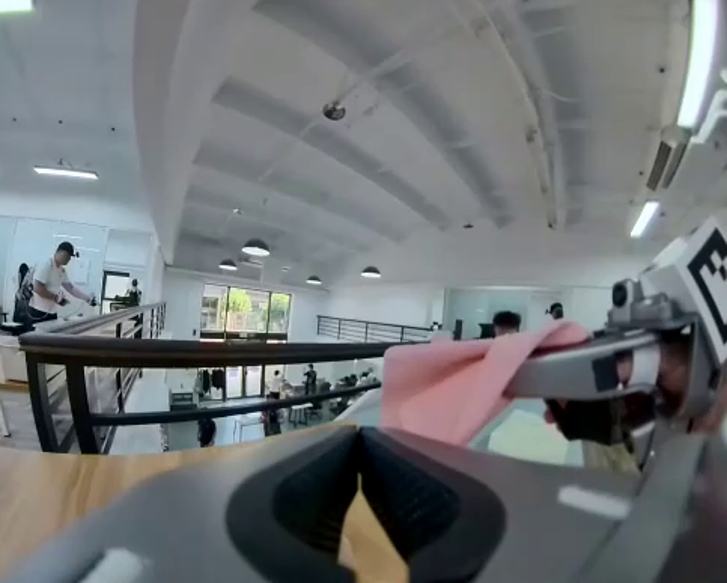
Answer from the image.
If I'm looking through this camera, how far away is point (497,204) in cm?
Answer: 464 centimeters.
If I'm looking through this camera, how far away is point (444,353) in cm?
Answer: 15 centimeters.
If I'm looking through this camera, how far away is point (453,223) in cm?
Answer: 606 centimeters.
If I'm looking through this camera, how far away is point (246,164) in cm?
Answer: 390 centimeters.
